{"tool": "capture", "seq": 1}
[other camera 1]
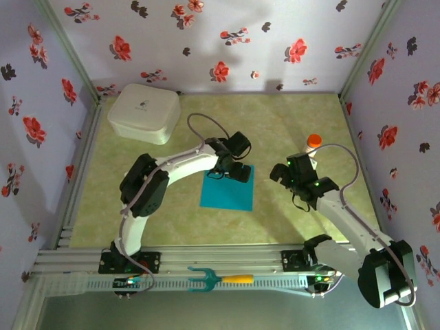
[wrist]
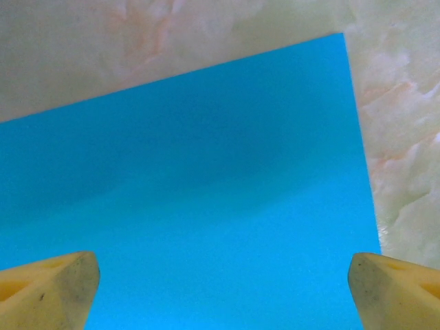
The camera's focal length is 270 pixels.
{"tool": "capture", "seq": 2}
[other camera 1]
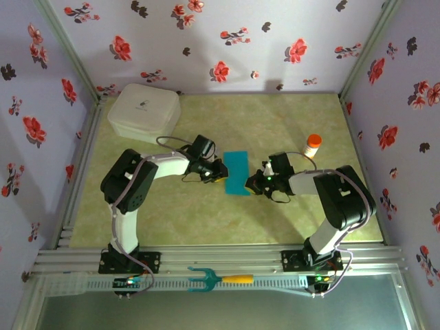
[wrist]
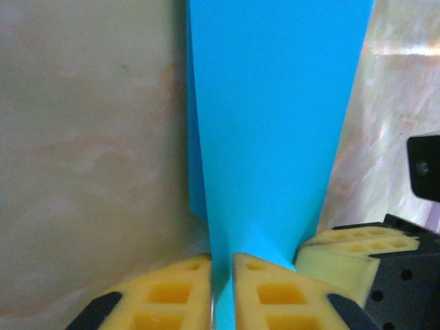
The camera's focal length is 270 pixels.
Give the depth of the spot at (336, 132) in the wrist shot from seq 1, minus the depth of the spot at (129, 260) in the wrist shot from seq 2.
0.055 m
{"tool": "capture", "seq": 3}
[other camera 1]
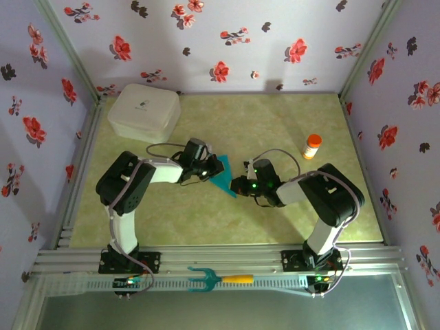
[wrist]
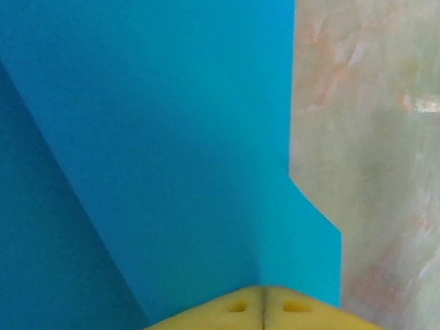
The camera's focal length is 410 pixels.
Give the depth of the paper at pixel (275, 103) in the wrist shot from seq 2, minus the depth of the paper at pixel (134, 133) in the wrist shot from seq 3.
0.030 m
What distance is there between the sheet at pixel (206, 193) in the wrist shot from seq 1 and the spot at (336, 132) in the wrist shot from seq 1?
approx. 0.072 m
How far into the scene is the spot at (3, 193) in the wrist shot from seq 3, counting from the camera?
approx. 0.065 m
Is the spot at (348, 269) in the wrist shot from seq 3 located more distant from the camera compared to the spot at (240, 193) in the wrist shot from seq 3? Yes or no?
yes
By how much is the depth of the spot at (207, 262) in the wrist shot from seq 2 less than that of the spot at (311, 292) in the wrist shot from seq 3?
0.025 m
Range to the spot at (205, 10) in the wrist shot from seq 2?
approx. 0.070 m
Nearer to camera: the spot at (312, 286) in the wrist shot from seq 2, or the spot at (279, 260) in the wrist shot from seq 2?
the spot at (312, 286) in the wrist shot from seq 2
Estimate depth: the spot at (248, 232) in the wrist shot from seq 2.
approx. 0.111 m
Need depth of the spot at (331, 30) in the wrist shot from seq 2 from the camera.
approx. 0.109 m
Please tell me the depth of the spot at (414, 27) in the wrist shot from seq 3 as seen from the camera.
approx. 0.158 m
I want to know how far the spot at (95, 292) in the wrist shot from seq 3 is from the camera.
approx. 0.077 m
